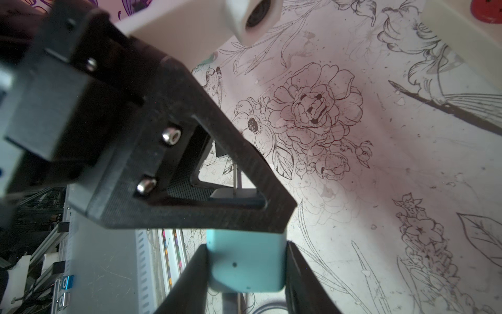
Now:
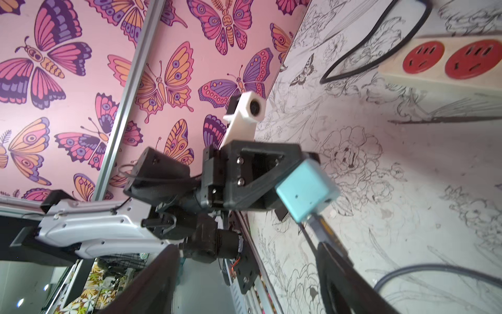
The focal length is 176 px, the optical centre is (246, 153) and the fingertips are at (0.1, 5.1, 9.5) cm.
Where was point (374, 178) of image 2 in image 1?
[333, 148]
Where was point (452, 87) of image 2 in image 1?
[499, 71]
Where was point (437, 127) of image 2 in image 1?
[442, 118]
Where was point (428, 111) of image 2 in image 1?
[445, 90]
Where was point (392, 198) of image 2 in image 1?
[342, 179]
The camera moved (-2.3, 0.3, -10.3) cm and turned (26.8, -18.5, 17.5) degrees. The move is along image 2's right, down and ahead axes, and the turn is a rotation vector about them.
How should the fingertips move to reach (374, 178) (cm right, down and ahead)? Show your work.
Match in image 1: (333, 148)
Lens distortion: small
Without the rotation = (333, 148) rotated by (-26.8, 18.5, -17.5) degrees = (438, 197)
Parallax in x = 438 - 374 = 64 px
Pixels from centre = 438 - 246 = 192 px
Depth = (focal length · move right - pixels from centre · move ahead) / parallax = (176 · (-2.3) - 192 · (-10.3)) / 64 = (-404.8 - (-1977.6)) / 64 = 1572.8 / 64 = 24.6 cm
Right of the camera ≈ 17.8 cm
Down from the camera ≈ 3.3 cm
From the fingertips = (right, down, depth) - fingertips = (17.8, 3.3, 24.6) - (0.1, 5.1, 9.5) = (17.7, -1.8, 15.1) cm
Is that point where the fingertips would close? no
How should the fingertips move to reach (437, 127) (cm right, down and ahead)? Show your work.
Match in image 1: (442, 118)
Lens distortion: small
Without the rotation = (442, 118) rotated by (-26.8, 18.5, -17.5) degrees = (591, 107)
Parallax in x = 591 - 437 = 154 px
Pixels from centre = 591 - 246 = 345 px
Depth = (focal length · move right - pixels from centre · move ahead) / parallax = (176 · (-2.3) - 345 · (-10.3)) / 154 = (-404.8 - (-3553.5)) / 154 = 3148.7 / 154 = 20.4 cm
Right of the camera ≈ 22.2 cm
Down from the camera ≈ -2.8 cm
From the fingertips = (right, down, depth) - fingertips = (22.2, -2.8, 20.4) - (0.1, 5.1, 9.5) = (22.1, -7.9, 10.9) cm
Is that point where the fingertips would close? no
